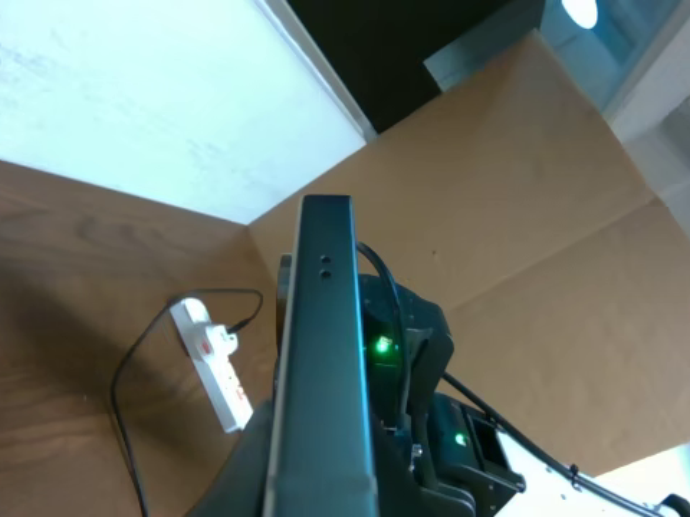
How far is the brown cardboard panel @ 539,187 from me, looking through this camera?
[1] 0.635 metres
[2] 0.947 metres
2

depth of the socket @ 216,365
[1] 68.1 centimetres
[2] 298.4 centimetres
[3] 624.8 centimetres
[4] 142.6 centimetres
1

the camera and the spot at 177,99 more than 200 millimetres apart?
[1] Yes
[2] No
1

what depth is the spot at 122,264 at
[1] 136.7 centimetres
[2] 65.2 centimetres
2

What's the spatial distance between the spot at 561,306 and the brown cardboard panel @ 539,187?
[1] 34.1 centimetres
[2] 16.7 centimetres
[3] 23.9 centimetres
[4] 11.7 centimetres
3

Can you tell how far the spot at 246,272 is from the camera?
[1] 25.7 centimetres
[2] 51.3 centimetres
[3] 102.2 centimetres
3

